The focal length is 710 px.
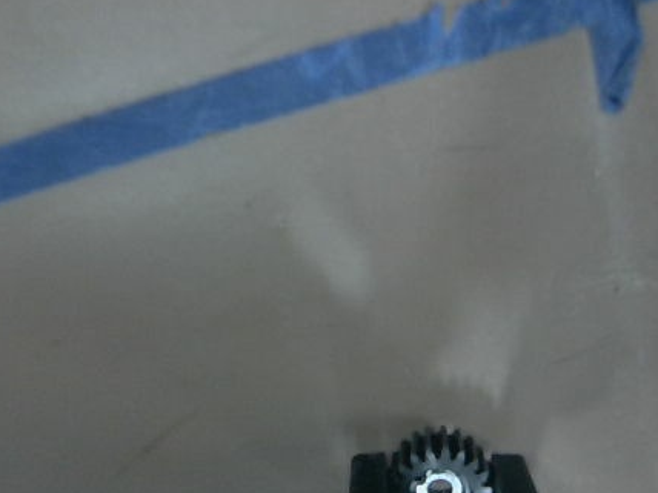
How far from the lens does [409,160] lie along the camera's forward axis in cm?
14.6

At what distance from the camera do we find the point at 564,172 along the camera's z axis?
0.147 m

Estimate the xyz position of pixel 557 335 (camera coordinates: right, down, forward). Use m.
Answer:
(0.052, 0.020, 0.159)

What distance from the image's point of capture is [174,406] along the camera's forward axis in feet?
0.539

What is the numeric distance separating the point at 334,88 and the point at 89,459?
0.102 m

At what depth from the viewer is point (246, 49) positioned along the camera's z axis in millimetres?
139

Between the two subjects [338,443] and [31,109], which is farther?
[338,443]

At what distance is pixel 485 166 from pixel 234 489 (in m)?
0.096

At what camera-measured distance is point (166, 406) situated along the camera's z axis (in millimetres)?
164

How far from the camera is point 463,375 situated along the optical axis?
16.2cm

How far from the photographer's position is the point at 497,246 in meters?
0.152

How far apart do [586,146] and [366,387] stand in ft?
0.237

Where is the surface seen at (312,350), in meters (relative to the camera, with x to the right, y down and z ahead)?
(-0.004, 0.023, 0.160)

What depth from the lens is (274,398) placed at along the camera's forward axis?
0.164 metres

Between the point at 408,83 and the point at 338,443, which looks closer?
the point at 408,83

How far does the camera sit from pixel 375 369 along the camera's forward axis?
6.36 inches

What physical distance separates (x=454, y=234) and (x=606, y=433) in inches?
2.54

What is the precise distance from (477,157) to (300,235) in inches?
1.60

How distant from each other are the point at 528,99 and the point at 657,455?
0.095 metres

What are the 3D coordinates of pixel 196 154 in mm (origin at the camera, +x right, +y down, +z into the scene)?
(-27, -19, 146)
